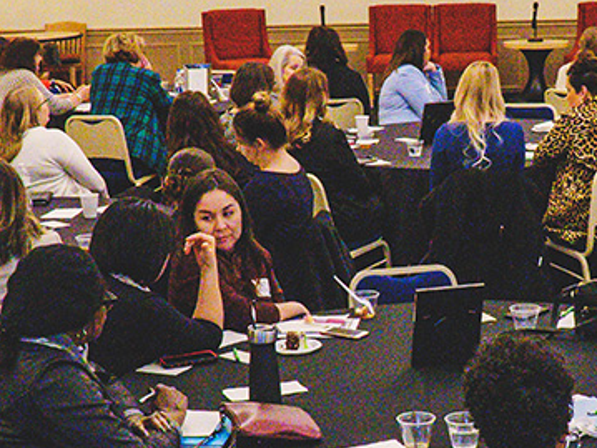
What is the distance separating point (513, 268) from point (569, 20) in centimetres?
863

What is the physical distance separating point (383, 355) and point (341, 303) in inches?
59.3

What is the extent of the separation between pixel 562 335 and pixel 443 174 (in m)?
2.52

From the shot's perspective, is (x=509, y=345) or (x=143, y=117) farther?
(x=143, y=117)

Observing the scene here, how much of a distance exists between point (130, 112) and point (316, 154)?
2.30 m

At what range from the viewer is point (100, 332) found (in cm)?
386

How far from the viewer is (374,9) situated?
14049mm

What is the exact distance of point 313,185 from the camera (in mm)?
6219

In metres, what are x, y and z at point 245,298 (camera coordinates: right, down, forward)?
(-0.17, 0.24, 4.54)

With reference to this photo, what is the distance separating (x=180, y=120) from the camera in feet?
20.0

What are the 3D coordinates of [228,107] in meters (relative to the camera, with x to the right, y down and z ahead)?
(-0.47, -0.80, 9.59)

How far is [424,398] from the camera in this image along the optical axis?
148 inches

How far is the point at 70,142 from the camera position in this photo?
22.3ft

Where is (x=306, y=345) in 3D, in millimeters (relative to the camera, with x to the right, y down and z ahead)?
(30, 367, 4261)

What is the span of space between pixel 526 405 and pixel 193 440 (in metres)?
1.13

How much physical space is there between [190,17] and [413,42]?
20.1 feet

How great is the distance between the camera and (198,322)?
4.18 meters

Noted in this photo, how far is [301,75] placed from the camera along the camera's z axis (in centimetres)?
682

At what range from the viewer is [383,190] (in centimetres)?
730
